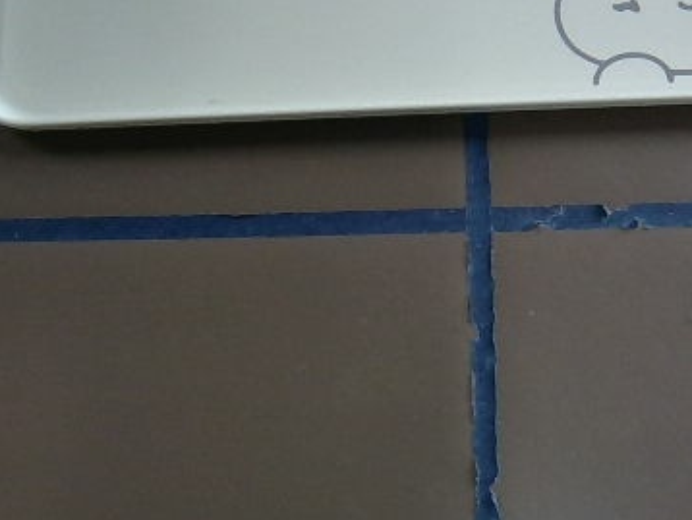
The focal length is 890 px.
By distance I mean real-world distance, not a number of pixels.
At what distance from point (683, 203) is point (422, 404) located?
0.416 feet

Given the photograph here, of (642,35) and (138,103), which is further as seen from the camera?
(138,103)

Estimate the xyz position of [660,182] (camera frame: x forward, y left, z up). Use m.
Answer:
(0.340, -0.122, 0.030)

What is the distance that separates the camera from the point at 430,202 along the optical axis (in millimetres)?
352

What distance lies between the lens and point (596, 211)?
13.46 inches

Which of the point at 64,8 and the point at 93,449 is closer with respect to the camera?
the point at 93,449

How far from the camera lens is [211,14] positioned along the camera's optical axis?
0.378m

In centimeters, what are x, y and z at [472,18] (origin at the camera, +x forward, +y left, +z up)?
(36.2, -5.1, 9.8)

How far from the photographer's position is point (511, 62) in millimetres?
356

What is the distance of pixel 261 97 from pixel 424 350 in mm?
123

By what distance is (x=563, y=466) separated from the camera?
32.7 centimetres

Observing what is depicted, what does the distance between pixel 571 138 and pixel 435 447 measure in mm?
132

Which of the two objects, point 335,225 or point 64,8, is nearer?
point 335,225

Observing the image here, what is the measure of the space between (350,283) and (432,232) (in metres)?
0.038

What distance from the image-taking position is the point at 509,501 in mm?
328

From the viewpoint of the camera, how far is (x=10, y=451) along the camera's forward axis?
1.176 ft

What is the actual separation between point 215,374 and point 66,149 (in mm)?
114

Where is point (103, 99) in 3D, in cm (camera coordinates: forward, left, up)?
(37.8, 10.0, 6.6)

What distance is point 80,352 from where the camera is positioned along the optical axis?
362mm

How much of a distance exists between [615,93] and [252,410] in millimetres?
186

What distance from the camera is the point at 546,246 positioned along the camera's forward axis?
0.342 m
